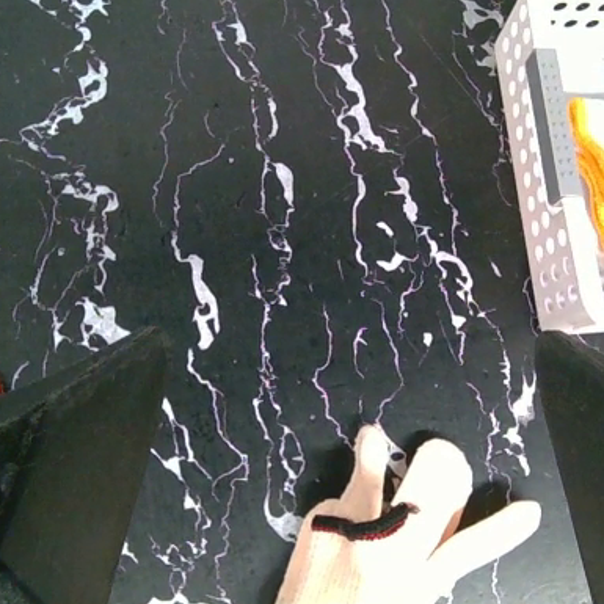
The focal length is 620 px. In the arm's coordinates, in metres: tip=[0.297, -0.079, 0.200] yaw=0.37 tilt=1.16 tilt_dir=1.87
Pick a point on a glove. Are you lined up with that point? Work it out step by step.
Glove: pixel (371, 570)
Where the gripper would land, going straight down: (294, 398)
Gap right in the picture: about 0.032 m
Gap up in the picture: about -0.076 m
Picture right, in the arm's axes = (cos(yaw), sin(yaw)) = (cos(0.37), sin(0.37)) = (0.932, 0.362)
Picture up, in the arm's axes = (-sin(yaw), cos(yaw)) = (-0.362, 0.932)
Move = gap right * picture right + gap up * picture up = 0.032 * (0.932, 0.362) + (-0.076) * (-0.362, 0.932) = (0.057, -0.059) m
Goal = tip + move = (0.297, -0.079) + (0.057, -0.059) = (0.354, -0.138) m
Distance to move = sqrt(0.057^2 + (-0.059)^2) = 0.082 m
Lined up (within 0.02 m)? 0.082 >= 0.02, so no
